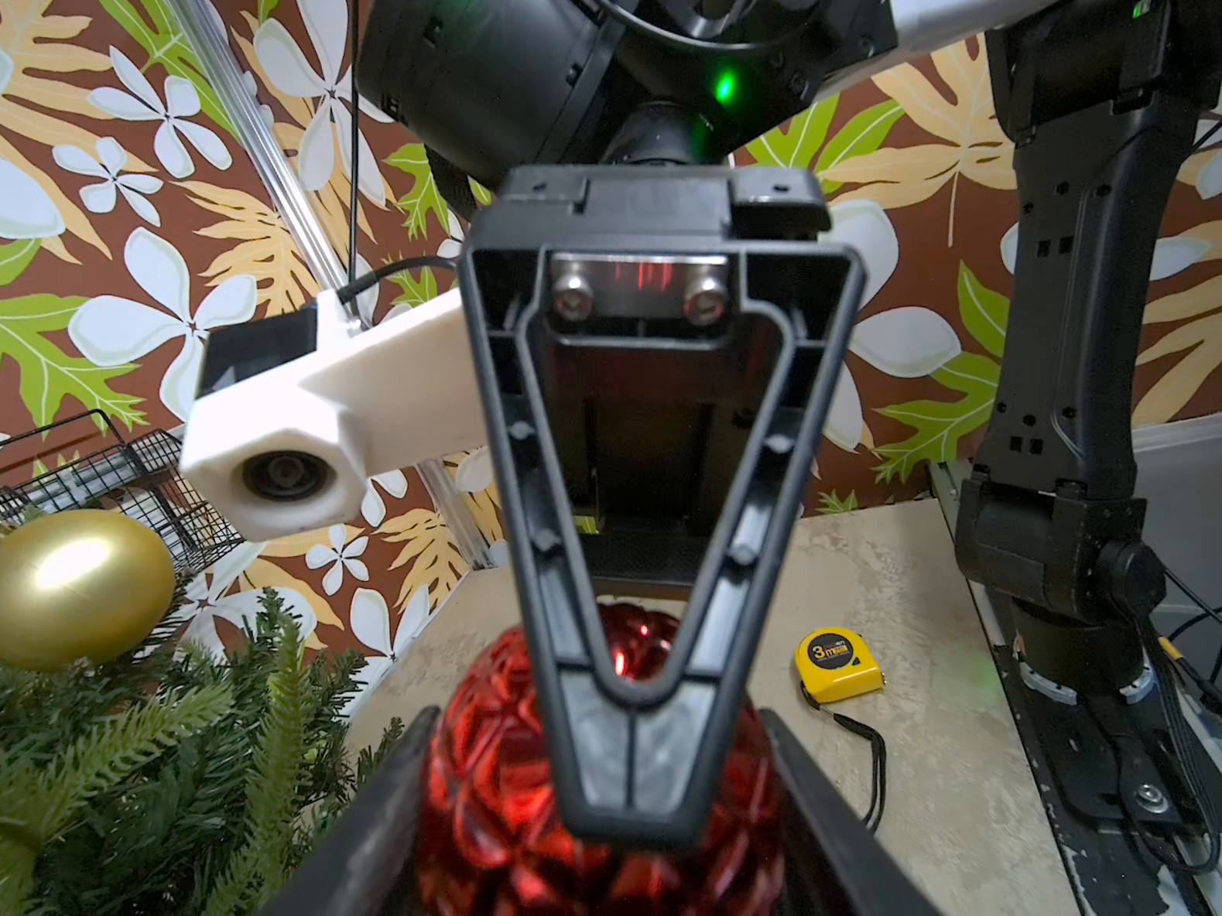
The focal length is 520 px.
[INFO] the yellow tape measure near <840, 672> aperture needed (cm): 5.6
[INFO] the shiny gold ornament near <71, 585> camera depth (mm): 187
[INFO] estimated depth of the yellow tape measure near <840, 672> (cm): 40.5
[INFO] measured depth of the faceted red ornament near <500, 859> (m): 0.059
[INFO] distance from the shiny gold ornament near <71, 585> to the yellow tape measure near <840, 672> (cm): 45.3
